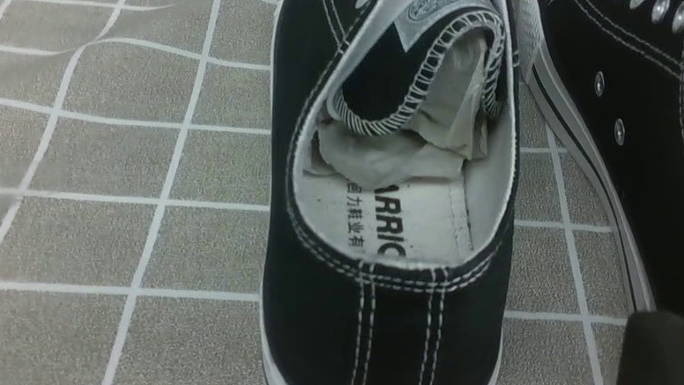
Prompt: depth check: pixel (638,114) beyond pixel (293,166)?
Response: yes

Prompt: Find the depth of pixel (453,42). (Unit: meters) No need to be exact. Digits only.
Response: 0.22

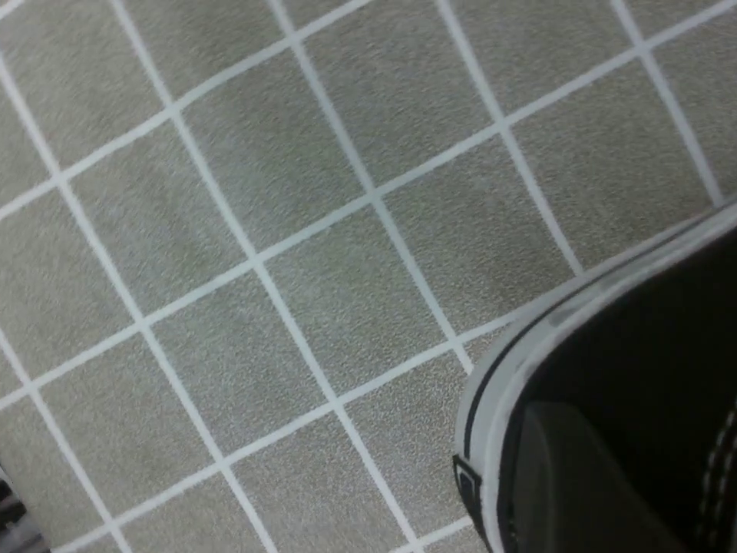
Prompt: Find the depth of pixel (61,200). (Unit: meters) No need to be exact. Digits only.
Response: 0.20

